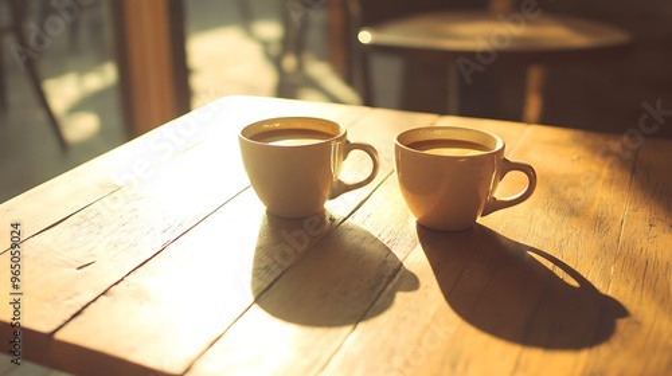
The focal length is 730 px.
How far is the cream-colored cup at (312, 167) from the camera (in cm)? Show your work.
Edge pixels: (243, 167), (379, 167)
Real size ~ 14.5 cm
Size in the image = 379 - 243 = 136 px
Distance from the camera = focal length * real size / size in the image = 730 * 14.5 / 136 = 77.8 cm
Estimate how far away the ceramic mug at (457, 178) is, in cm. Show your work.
Edge pixels: (396, 176), (536, 176)
Real size ~ 14.3 cm
Size in the image = 536 - 396 = 140 px
Distance from the camera = focal length * real size / size in the image = 730 * 14.3 / 140 = 74.6 cm
